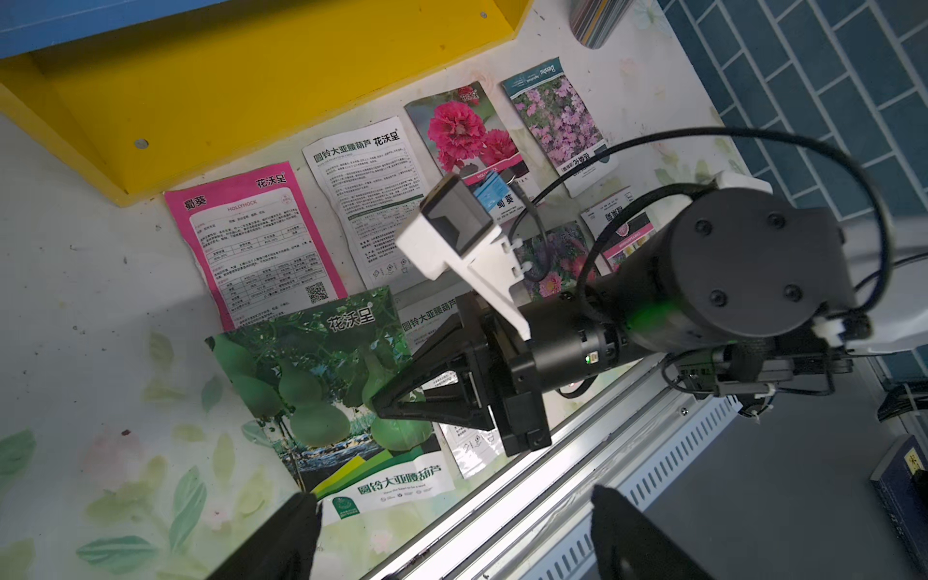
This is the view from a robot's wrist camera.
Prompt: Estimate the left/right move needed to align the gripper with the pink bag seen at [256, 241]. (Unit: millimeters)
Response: left 186

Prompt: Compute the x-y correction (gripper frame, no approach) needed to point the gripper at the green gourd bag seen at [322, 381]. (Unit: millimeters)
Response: left 76; down 31

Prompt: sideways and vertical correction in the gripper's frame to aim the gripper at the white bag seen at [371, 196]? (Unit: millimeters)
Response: left 88; up 32

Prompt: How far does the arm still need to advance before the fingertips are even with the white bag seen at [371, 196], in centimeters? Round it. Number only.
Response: 30

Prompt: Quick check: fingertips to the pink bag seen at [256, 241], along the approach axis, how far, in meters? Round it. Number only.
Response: 0.24

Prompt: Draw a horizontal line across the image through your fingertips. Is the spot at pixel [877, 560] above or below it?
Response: below

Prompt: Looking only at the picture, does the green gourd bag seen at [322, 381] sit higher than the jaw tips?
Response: yes

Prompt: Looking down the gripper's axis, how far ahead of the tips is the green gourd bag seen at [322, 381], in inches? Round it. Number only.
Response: 3

